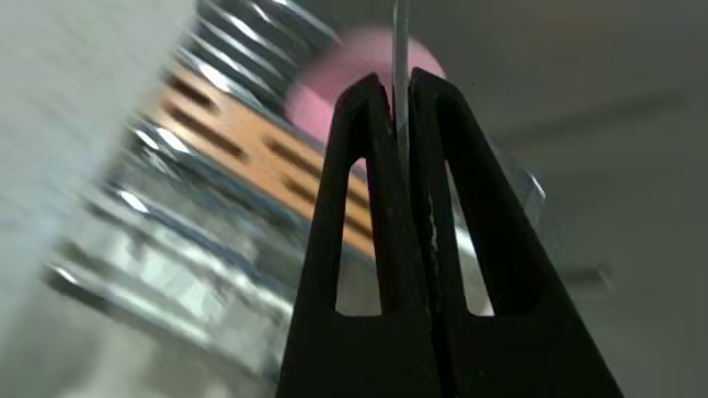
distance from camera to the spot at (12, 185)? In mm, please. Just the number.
168
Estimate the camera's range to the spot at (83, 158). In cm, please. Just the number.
17.6
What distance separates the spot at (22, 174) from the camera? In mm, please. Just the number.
169
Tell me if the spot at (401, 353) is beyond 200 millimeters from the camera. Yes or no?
no
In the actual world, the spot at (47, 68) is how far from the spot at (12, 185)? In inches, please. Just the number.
1.2
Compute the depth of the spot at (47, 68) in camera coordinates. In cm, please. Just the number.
17.4
